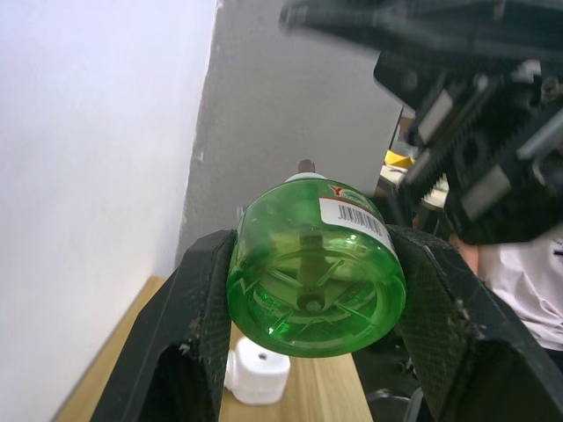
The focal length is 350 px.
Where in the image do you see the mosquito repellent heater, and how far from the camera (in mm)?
[257,374], 336 mm

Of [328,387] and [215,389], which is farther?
[328,387]

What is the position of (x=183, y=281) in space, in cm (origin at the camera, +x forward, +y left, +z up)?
(7.0, 1.9, -1.5)

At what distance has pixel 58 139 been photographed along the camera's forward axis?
0.25 metres

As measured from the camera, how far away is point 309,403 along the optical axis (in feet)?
1.22

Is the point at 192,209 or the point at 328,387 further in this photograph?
the point at 192,209

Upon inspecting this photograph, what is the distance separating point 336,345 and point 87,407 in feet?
1.04

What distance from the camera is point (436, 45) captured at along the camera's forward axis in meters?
0.08

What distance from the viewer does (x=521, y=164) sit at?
0.337ft

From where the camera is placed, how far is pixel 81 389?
0.32 metres

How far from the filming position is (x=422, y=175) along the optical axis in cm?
13.0

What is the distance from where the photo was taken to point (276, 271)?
76mm

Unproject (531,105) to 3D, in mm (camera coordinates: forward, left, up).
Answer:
(100, -73, 30)

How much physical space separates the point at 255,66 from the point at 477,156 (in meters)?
0.57

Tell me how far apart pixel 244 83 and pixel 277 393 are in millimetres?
504

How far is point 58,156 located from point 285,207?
0.771 feet

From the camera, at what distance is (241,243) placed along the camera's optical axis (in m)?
0.08

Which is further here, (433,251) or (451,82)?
(451,82)
